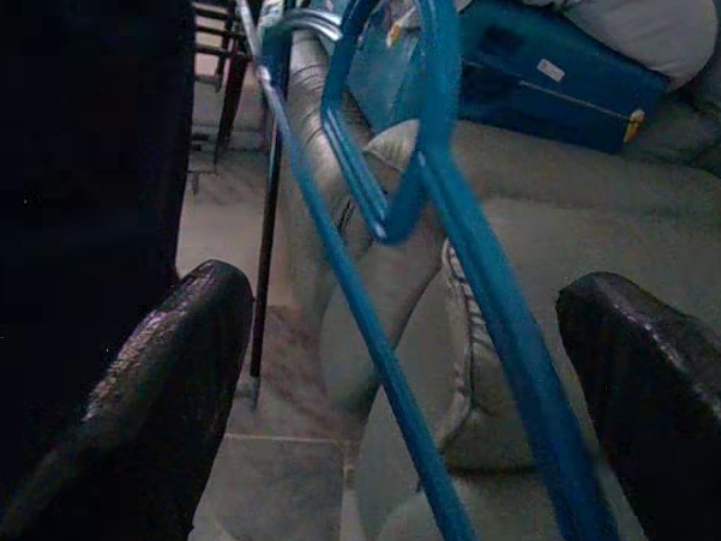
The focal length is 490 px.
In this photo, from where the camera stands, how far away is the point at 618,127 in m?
0.74

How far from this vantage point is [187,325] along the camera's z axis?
0.07 metres

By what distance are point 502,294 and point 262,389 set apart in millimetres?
792

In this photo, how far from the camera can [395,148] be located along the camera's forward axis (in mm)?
551

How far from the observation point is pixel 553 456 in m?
0.09

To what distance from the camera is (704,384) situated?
0.200ft

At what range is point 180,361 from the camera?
69 mm

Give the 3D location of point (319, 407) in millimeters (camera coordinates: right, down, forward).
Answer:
(-70, 239, 848)

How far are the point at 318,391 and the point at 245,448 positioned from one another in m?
0.16

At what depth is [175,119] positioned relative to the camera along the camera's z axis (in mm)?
227

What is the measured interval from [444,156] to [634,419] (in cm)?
6.7

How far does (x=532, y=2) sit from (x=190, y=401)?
649 millimetres

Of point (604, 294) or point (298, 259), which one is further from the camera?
point (298, 259)

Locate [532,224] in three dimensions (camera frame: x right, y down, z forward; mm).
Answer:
(157, -42, 436)

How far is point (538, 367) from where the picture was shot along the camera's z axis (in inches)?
3.61

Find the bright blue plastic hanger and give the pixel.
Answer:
(462, 218)

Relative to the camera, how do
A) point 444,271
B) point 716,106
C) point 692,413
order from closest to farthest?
point 692,413
point 444,271
point 716,106

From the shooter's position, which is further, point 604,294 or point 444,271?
point 444,271
